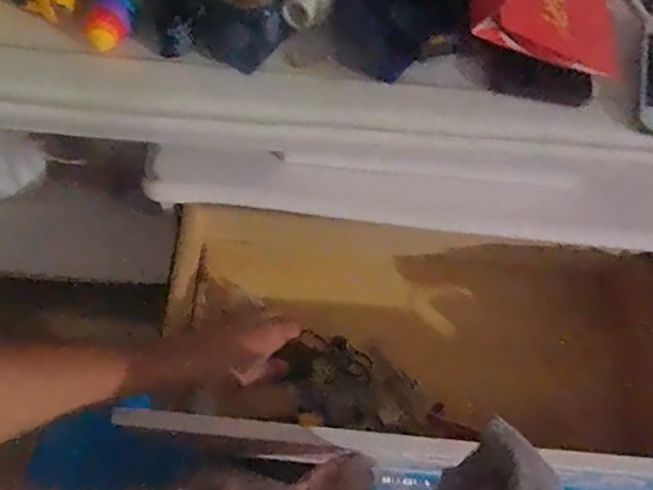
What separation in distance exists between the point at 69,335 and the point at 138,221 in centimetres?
21.3

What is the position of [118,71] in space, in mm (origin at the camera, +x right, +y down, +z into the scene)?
(-157, -130, 402)

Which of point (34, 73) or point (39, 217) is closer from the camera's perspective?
point (34, 73)

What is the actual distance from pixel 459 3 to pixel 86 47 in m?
0.29

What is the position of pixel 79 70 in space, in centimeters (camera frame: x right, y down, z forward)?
(-18.6, -13.1, 39.9)

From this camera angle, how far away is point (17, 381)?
2.582 feet

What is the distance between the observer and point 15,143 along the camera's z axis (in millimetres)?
678

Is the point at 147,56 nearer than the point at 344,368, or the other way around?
the point at 147,56

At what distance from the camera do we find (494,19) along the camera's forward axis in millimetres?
413

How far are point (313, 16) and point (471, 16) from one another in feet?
0.40

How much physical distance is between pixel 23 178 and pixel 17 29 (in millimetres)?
359

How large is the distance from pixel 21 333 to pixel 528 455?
74.9 centimetres

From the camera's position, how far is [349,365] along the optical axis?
0.77m

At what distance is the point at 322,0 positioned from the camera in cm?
42.6

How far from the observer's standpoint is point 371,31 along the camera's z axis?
16.83 inches

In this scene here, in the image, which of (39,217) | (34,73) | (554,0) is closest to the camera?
(34,73)

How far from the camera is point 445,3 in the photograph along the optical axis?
439mm

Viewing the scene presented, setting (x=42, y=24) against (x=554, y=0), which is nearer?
(x=42, y=24)

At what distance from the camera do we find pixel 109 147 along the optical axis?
0.69m

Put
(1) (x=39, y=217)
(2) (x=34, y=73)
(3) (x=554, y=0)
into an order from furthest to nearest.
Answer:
1. (1) (x=39, y=217)
2. (3) (x=554, y=0)
3. (2) (x=34, y=73)

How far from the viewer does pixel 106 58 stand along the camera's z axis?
402 millimetres

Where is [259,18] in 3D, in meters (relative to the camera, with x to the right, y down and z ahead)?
(-0.051, -0.166, 0.405)

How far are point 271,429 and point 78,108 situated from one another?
0.31m
